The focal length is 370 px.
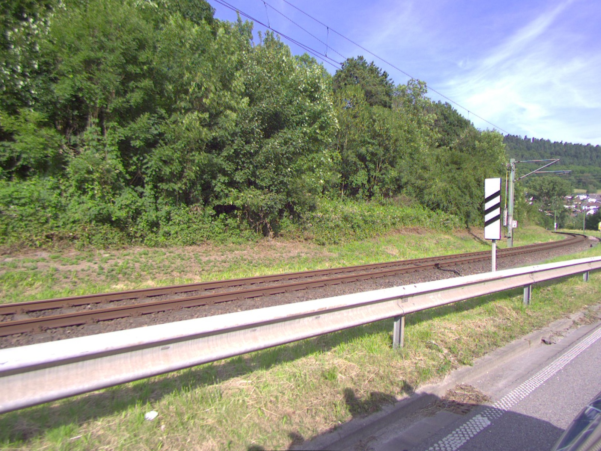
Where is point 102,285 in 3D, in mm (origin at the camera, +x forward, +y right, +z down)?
(10818, -5748, 1665)

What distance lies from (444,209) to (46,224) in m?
39.4

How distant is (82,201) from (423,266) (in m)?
13.0

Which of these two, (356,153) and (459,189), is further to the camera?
(356,153)

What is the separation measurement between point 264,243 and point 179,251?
4.91 metres

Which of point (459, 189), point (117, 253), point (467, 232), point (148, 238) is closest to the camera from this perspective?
point (117, 253)

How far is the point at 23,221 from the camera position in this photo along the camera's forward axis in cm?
1242

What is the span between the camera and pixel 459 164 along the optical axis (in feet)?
152

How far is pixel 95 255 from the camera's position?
13037 mm

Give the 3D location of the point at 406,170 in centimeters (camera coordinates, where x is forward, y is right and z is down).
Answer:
(4262, 1213, -604)

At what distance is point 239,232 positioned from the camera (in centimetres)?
1859

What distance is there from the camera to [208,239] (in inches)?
684

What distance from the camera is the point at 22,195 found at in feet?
41.7

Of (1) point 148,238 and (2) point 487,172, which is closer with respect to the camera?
(1) point 148,238

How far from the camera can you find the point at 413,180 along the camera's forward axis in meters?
46.2

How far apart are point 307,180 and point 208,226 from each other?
568 cm

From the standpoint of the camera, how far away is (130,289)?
10950 mm

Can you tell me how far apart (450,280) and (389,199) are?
3222 cm

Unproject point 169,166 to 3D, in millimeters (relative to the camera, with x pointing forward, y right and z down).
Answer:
(15266, -5376, -2319)

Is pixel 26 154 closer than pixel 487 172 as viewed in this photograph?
Yes

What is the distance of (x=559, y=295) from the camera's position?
7225mm

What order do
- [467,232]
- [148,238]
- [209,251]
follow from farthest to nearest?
1. [467,232]
2. [209,251]
3. [148,238]

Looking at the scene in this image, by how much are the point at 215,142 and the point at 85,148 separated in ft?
23.5
